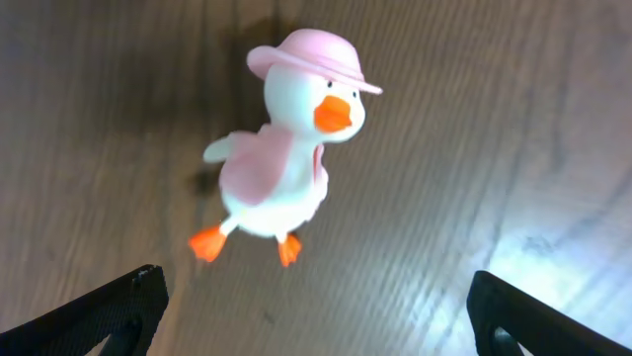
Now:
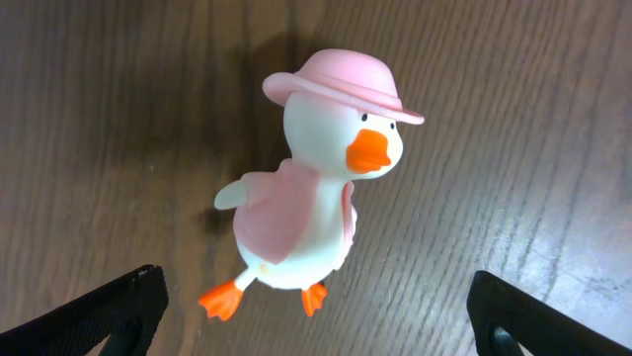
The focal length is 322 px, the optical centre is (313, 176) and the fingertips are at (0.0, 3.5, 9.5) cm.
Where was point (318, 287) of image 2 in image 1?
[293, 241]
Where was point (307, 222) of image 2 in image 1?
[282, 173]
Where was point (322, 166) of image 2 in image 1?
[294, 126]
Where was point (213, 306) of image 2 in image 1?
[201, 246]
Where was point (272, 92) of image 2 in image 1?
[254, 65]
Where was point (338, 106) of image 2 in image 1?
[308, 74]
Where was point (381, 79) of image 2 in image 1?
[347, 54]
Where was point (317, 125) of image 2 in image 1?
[291, 90]
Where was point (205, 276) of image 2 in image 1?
[195, 232]
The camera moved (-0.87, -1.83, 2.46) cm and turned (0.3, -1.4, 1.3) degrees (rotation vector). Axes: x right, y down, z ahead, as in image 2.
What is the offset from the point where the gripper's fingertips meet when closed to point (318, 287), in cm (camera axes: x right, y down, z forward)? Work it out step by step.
In image 1: (293, 241)
Lens distortion: small
Corrected for the turn = (293, 241) rotated by (-0.3, 1.4, -1.3) degrees = (302, 243)
Shift in y = 243 − 287 = -44 px
Pixels from centre = 243 − 176 = 67 px
Depth = (focal length × move down − pixels from centre × move ahead) / shift = (322 × (-1.83) − 67 × 2.46) / (-44) = (-589.26 − 164.82) / (-44) = -754.08 / (-44) = 17.1 cm
Right of the camera = (x − centre x) × depth / focal length = (318 − 313) × 17.1 / 322 = 0.3 cm
Down from the camera = (y − centre y) × depth / focal length = (287 − 176) × 17.1 / 322 = 5.9 cm
From the fingertips = (right, down, depth) − fingertips = (0.3, 5.9, 17.1) − (0.0, 3.5, 9.5) = (0.3, 2.4, 7.6) cm
Between the fingers? no
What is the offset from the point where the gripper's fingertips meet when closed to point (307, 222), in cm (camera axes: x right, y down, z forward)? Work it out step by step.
In image 1: (282, 173)
Lens distortion: small
Corrected for the turn = (282, 173) rotated by (-0.3, 1.4, -1.3) degrees = (290, 175)
Shift in y = 175 − 222 = -47 px
Pixels from centre = 175 − 176 = -1 px
Depth = (focal length × move down − pixels from centre × move ahead) / shift = (322 × (-1.83) − (-1) × 2.46) / (-47) = (-589.26 − (-2.46)) / (-47) = -586.8 / (-47) = 12.5 cm
Right of the camera = (x − centre x) × depth / focal length = (307 − 313) × 12.5 / 322 = -0.2 cm
Down from the camera = (y − centre y) × depth / focal length = (222 − 176) × 12.5 / 322 = 1.8 cm
From the fingertips = (right, down, depth) − fingertips = (-0.2, 1.8, 12.5) − (0.0, 3.5, 9.5) = (-0.2, -1.7, 3.0) cm
Between the fingers? no
